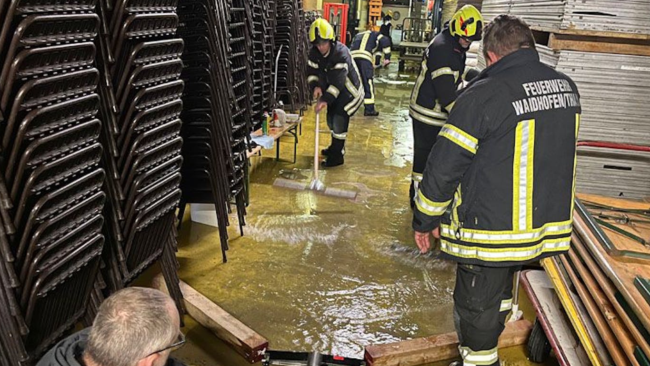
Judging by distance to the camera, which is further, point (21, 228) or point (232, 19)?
point (232, 19)

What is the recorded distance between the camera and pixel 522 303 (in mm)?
4048

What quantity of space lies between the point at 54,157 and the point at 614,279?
2.59 m

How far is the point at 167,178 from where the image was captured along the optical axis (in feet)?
10.3

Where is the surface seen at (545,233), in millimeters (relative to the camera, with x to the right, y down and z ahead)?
(1189, 274, 2664)

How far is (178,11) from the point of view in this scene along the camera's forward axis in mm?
3799

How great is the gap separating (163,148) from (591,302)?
2525 millimetres

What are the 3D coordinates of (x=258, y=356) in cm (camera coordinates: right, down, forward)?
(-40, 106, 309)

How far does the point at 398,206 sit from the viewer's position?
19.2 feet

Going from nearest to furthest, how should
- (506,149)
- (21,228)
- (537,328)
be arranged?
1. (21,228)
2. (506,149)
3. (537,328)

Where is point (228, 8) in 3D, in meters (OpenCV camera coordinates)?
(-0.76, -1.38, 3.99)

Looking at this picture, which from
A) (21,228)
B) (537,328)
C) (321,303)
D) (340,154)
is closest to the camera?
(21,228)

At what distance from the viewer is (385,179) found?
6776mm

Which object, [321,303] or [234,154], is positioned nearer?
[321,303]

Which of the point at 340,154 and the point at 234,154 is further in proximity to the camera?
the point at 340,154

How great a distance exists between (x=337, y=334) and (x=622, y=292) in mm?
1843

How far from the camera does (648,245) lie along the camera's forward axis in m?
2.73

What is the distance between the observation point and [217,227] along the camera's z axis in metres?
5.07

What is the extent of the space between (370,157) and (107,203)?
17.7 feet

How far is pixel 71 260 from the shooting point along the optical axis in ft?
7.72

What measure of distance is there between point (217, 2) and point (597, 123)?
3.02 meters

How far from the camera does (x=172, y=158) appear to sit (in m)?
3.17

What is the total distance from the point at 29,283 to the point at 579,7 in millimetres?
3771
